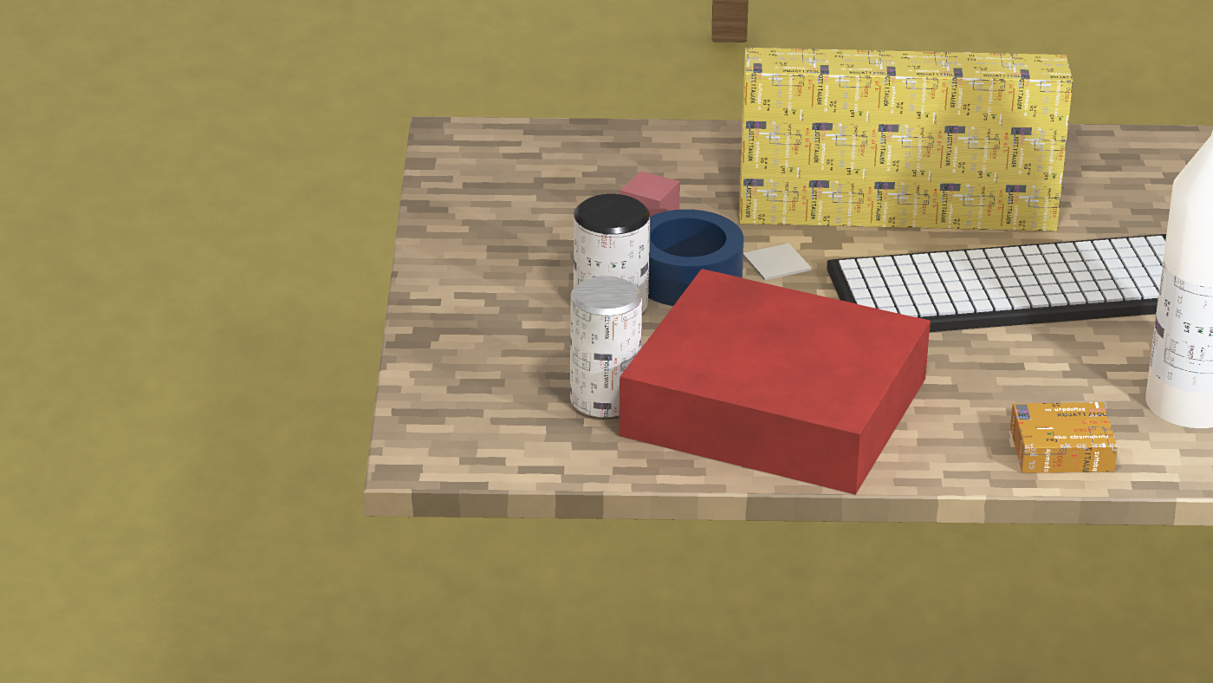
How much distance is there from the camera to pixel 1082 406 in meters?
2.808

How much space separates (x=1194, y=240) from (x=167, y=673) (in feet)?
4.715

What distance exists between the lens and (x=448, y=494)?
2.736 metres

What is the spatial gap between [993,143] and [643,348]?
0.493 m

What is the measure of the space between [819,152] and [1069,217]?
28.2cm

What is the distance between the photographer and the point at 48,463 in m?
3.940

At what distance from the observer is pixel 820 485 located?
9.015ft

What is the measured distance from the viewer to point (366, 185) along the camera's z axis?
4558 mm

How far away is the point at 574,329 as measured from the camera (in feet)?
9.179

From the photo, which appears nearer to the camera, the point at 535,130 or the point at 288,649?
the point at 535,130

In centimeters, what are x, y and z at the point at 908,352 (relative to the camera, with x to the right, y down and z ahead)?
(28.1, 1.0, 281.2)

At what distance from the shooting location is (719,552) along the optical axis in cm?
379.2

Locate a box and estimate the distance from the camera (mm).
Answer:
[775,380], 2771 mm

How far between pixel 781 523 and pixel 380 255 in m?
0.851

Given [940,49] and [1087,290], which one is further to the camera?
[940,49]

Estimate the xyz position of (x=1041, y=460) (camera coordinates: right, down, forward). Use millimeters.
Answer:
(397, 109, 2760)

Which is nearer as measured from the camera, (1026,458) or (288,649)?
(1026,458)

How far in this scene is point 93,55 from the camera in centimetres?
490.2
